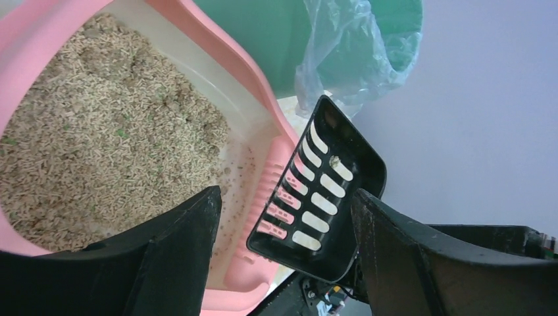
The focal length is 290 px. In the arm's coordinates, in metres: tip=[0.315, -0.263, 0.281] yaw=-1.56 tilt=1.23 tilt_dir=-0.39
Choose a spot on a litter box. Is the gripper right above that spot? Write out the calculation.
Litter box: at (212, 59)
Going straight down, the gripper lands at: (115, 201)
Gap right in the image ≈ 0.066 m
Gap up in the image ≈ 0.171 m
Image right, in the arm's axes = (cos(yaw), sin(yaw)) = (cos(-1.56), sin(-1.56)) = (0.011, -1.000)
Image up, in the arm's axes = (-sin(yaw), cos(yaw)) = (1.000, 0.011)
Move = gap right · image right + gap up · image up = 0.066 · (0.011, -1.000) + 0.171 · (1.000, 0.011) = (0.172, -0.064) m
New position = tip + move = (0.315, -0.263) + (0.172, -0.064) = (0.487, -0.327) m
Length of the move = √(0.172² + (-0.064)²) = 0.184 m
Lined up (within 0.02 m)? 0.184 ≥ 0.02, so no
